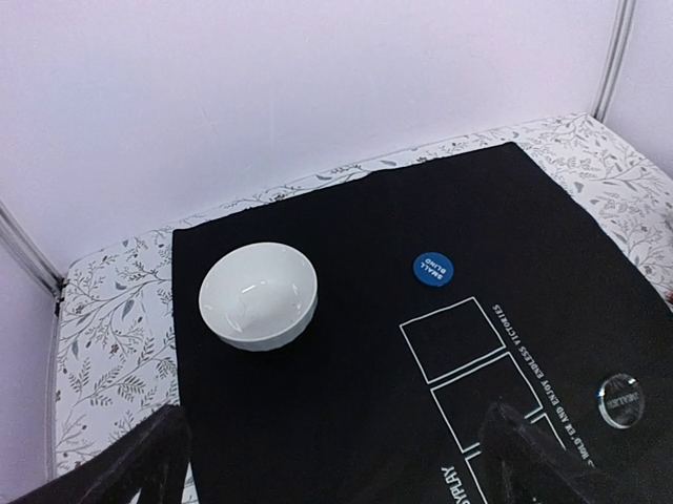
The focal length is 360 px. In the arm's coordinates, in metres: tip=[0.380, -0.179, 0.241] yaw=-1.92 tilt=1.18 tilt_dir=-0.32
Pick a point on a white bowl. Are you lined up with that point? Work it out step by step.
White bowl: at (258, 296)
Where the gripper would land if lowered straight down: (353, 484)
Error right in the image ≈ -0.099 m
Error up in the image ≈ 0.192 m
Image right, in the arm's axes = (cos(yaw), sin(yaw)) = (cos(-1.92), sin(-1.92)) = (-0.342, -0.940)
Image up, in the arm's axes = (-sin(yaw), cos(yaw)) = (0.940, -0.342)
Move = error right * image right + error up * image up = -0.099 * (-0.342, -0.940) + 0.192 * (0.940, -0.342) = (0.214, 0.027) m
Goal = tip + move = (0.380, -0.179) + (0.214, 0.027) = (0.594, -0.152) m
Length of the move = sqrt(0.214^2 + 0.027^2) = 0.216 m
Lined up (within 0.02 m)? 0.216 >= 0.02, so no
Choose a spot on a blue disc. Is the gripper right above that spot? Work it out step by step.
Blue disc: at (433, 268)
Where the gripper would land if lowered straight down: (353, 484)
Error right in the image ≈ 0.101 m
Error up in the image ≈ 0.234 m
Image right, in the arm's axes = (cos(yaw), sin(yaw)) = (cos(-1.92), sin(-1.92)) = (-0.342, -0.940)
Image up, in the arm's axes = (-sin(yaw), cos(yaw)) = (0.940, -0.342)
Move = error right * image right + error up * image up = 0.101 * (-0.342, -0.940) + 0.234 * (0.940, -0.342) = (0.185, -0.175) m
Goal = tip + move = (0.380, -0.179) + (0.185, -0.175) = (0.565, -0.354) m
Length of the move = sqrt(0.185^2 + (-0.175)^2) = 0.255 m
Lined up (within 0.02 m)? 0.255 >= 0.02, so no
